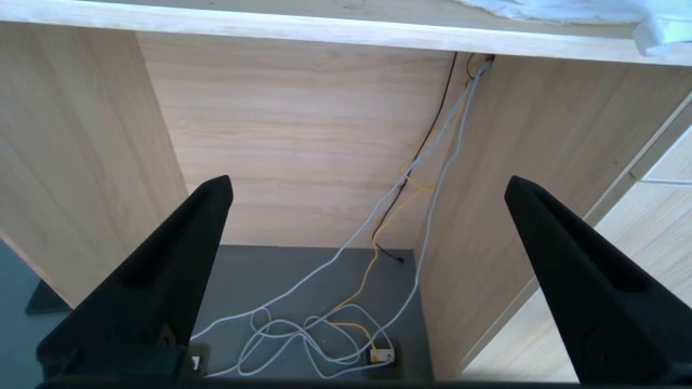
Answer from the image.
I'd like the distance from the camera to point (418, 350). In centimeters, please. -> About 103.3 centimeters.
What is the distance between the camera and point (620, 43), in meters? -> 0.276 meters from the camera.
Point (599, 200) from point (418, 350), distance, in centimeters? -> Around 72.5 centimeters.
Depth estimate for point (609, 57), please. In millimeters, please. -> It's 286 millimeters away.
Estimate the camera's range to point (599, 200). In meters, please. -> About 0.449 meters.
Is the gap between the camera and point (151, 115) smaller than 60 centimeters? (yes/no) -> no
